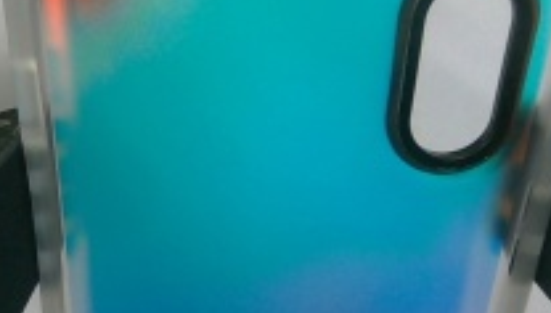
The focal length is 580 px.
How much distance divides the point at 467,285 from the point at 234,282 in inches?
1.33

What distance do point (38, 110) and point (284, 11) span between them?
33mm

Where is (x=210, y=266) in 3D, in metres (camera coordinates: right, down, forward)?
(-0.010, 0.016, 0.083)

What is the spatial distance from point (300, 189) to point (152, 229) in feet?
0.071

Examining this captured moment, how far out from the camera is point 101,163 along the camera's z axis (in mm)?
74

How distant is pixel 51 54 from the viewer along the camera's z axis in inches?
2.65

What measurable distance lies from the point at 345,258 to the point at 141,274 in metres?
0.030

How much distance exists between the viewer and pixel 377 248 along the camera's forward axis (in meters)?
0.082

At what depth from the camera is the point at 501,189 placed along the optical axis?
8.0 cm

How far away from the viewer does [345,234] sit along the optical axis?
81 millimetres

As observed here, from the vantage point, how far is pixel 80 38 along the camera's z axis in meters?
0.066

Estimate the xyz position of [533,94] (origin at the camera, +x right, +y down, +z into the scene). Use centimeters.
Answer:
(3.2, -0.8, 7.5)

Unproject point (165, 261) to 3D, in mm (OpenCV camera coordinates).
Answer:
(-16, 15, 83)

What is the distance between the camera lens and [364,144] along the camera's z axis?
0.073m

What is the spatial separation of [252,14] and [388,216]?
0.034 meters

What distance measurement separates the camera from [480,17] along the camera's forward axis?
245 mm

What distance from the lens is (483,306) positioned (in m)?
0.087
